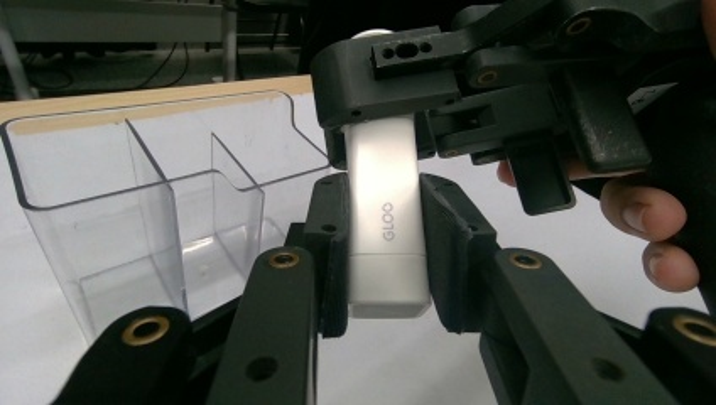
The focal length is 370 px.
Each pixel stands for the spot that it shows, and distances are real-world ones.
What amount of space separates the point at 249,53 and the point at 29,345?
2.24 m

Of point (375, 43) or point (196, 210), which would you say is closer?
point (375, 43)

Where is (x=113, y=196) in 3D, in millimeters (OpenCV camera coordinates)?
(-86, -2, 128)

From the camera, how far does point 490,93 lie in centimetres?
14.4

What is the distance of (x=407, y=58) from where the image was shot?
101 millimetres

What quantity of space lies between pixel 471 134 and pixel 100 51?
2082 mm

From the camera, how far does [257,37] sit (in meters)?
2.14

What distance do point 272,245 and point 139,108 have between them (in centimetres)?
9.5

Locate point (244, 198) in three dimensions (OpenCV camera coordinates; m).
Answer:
(-0.052, -0.002, 0.168)

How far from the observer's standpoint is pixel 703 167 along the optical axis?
0.352 feet

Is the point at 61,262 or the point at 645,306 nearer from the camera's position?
the point at 61,262

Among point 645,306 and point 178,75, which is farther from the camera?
point 178,75

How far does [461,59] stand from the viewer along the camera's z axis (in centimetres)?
10.1

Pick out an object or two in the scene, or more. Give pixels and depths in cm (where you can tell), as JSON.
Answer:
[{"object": "white glue stick", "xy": [387, 228], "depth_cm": 9.7}, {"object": "clear divided tray", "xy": [159, 203]}]

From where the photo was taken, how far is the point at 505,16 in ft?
0.30

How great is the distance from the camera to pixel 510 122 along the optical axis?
140mm

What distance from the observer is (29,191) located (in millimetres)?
129

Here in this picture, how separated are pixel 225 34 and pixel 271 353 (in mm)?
1751
